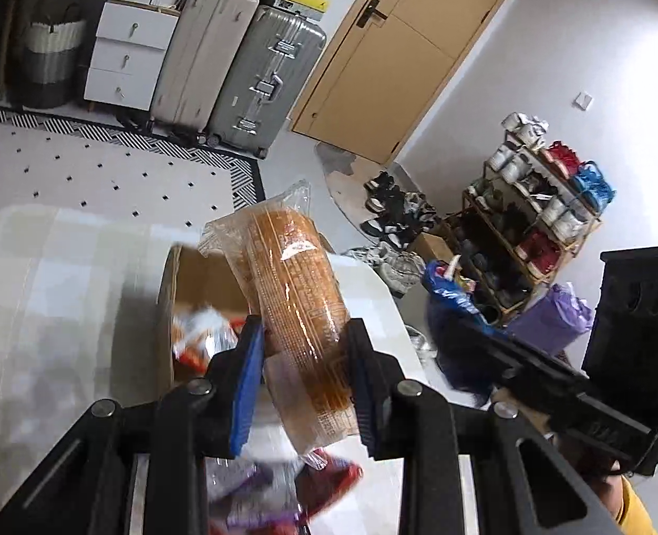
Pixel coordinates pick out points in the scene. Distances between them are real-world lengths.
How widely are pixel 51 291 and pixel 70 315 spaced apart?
51 mm

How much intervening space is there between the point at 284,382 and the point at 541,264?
6.673ft

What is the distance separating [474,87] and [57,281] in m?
3.265

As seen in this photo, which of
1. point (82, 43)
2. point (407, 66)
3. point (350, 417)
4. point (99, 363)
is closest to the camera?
point (350, 417)

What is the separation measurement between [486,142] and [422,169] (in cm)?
78.9

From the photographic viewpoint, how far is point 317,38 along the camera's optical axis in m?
1.452

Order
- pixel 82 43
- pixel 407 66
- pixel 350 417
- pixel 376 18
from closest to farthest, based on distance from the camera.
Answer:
pixel 350 417
pixel 82 43
pixel 376 18
pixel 407 66

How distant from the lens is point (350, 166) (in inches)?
107.53

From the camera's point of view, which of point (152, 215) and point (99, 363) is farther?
point (152, 215)

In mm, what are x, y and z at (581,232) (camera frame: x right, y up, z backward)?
(1522, 176, -1500)

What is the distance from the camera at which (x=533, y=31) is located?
73.10 inches

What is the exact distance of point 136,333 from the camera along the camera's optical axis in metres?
0.375

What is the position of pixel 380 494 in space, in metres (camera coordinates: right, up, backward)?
(0.081, -0.334, -0.388)

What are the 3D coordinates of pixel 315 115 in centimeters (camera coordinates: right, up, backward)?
(-10.1, 128.3, -254.7)

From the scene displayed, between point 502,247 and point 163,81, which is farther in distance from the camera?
point 502,247

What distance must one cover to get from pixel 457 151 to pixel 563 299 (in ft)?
5.649

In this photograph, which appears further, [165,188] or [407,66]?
[407,66]

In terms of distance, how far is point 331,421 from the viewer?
0.383 ft

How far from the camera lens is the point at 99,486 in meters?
0.042

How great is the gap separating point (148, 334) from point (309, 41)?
1707 mm

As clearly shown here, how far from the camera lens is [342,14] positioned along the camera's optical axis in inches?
73.78

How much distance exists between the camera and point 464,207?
7.767 feet

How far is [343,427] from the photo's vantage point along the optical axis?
0.117m
